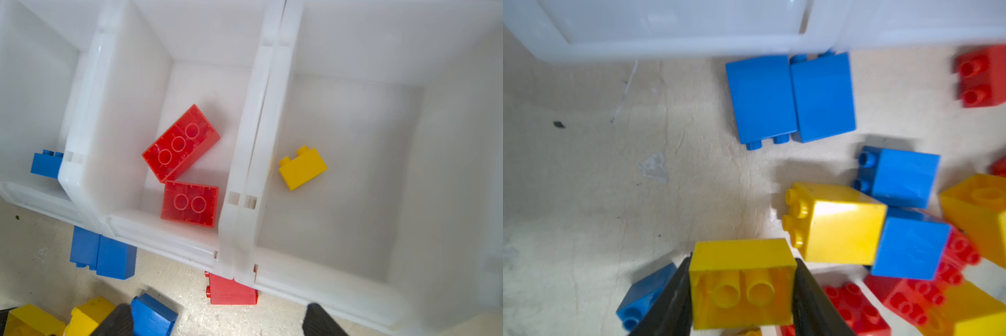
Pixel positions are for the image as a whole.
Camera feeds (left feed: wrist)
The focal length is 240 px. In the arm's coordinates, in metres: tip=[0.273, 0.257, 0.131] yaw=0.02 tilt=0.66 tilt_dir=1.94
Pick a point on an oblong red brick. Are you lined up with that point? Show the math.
Oblong red brick: pixel (181, 143)
Where the gripper would land if lowered vertically: (244, 278)
Gap right in the picture ~ -0.056 m
Gap up in the picture ~ 0.101 m
Picture right, in the arm's axes = (cos(yaw), sin(yaw)) = (cos(0.02), sin(0.02)) = (1.000, 0.020)
Picture up, in the arm's axes = (-sin(yaw), cos(yaw)) = (-0.020, 1.000)
Move = gap right * picture right + gap up * picture up = -0.056 * (1.000, 0.020) + 0.101 * (-0.020, 1.000) = (-0.058, 0.100) m
Goal = tip + move = (0.273, 0.257) + (-0.058, 0.100) = (0.215, 0.357) m
Distance to move = sqrt((-0.058)**2 + 0.100**2) = 0.116 m
Lined up (within 0.02 m)? 0.116 >= 0.02, so no
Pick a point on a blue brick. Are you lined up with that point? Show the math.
Blue brick: pixel (46, 164)
Where the gripper would land if lowered vertically: (244, 278)
Gap right in the picture ~ -0.192 m
Gap up in the picture ~ 0.090 m
Picture right, in the arm's axes = (cos(yaw), sin(yaw)) = (cos(0.02), sin(0.02)) = (1.000, 0.020)
Picture up, in the arm's axes = (-sin(yaw), cos(yaw)) = (-0.020, 1.000)
Move = gap right * picture right + gap up * picture up = -0.192 * (1.000, 0.020) + 0.090 * (-0.020, 1.000) = (-0.194, 0.086) m
Goal = tip + move = (0.273, 0.257) + (-0.194, 0.086) = (0.079, 0.343) m
Distance to move = sqrt((-0.194)**2 + 0.086**2) = 0.212 m
Lined up (within 0.02 m)? 0.212 >= 0.02, so no
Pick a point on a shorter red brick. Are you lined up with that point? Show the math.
Shorter red brick: pixel (190, 203)
Where the gripper would land if lowered vertically: (244, 278)
Gap right in the picture ~ -0.047 m
Gap up in the picture ~ 0.051 m
Picture right, in the arm's axes = (cos(yaw), sin(yaw)) = (cos(0.02), sin(0.02)) = (1.000, 0.020)
Picture up, in the arm's axes = (-sin(yaw), cos(yaw)) = (-0.020, 1.000)
Move = gap right * picture right + gap up * picture up = -0.047 * (1.000, 0.020) + 0.051 * (-0.020, 1.000) = (-0.048, 0.050) m
Goal = tip + move = (0.273, 0.257) + (-0.048, 0.050) = (0.225, 0.307) m
Distance to move = sqrt((-0.048)**2 + 0.050**2) = 0.069 m
Lined up (within 0.02 m)? 0.069 >= 0.02, so no
